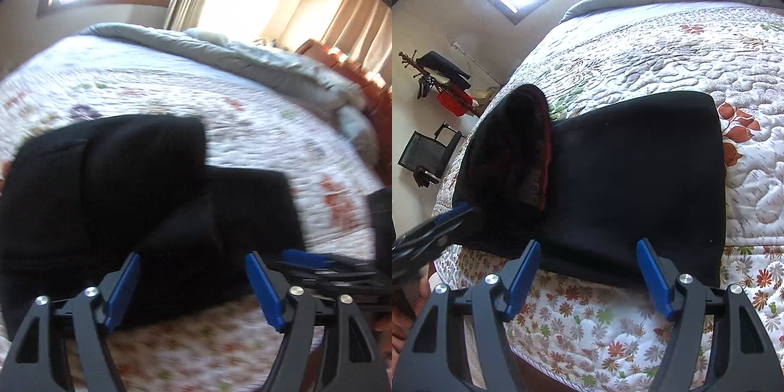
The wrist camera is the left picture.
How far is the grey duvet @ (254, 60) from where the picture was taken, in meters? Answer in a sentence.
The grey duvet @ (254, 60) appears at a camera distance of 0.706 m.
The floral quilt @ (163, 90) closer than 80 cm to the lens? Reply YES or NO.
YES
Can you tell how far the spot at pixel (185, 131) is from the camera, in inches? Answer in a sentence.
The spot at pixel (185, 131) is at a depth of 5.3 in.
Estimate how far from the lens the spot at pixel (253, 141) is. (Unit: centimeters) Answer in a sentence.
Along the camera's viewing axis, the spot at pixel (253, 141) is 34.2 cm out.
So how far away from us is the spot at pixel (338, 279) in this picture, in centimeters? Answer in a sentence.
The camera sees the spot at pixel (338, 279) at a depth of 10.5 cm.
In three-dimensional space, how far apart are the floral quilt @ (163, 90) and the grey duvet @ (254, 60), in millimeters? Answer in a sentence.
As the crow flies, the floral quilt @ (163, 90) to the grey duvet @ (254, 60) is 634 mm.
